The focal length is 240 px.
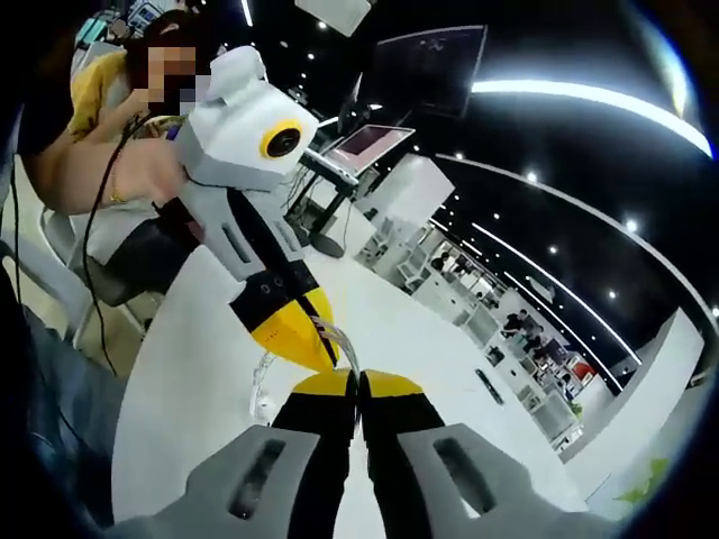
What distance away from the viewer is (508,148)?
256.2 centimetres

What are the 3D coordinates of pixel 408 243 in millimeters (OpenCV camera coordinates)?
(899, -454, 4133)

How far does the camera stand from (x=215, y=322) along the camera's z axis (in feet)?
0.599

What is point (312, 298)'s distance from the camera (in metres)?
0.138

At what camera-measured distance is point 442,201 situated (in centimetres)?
499.1

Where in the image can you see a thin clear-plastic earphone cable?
(261, 376)

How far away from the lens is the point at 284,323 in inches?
4.54

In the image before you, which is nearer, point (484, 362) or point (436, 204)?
point (484, 362)

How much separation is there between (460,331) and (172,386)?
3.751 feet

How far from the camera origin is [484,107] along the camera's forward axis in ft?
7.293

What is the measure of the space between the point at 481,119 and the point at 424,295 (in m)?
2.670

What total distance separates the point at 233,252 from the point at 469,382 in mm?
632

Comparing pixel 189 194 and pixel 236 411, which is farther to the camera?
pixel 236 411

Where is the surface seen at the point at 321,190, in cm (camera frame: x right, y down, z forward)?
(-33.9, -74.7, 216.3)

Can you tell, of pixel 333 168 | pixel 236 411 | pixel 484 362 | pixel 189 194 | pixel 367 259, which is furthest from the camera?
pixel 367 259

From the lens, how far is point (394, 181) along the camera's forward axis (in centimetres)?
492.2

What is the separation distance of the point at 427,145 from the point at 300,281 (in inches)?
208.82

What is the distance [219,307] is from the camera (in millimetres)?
201
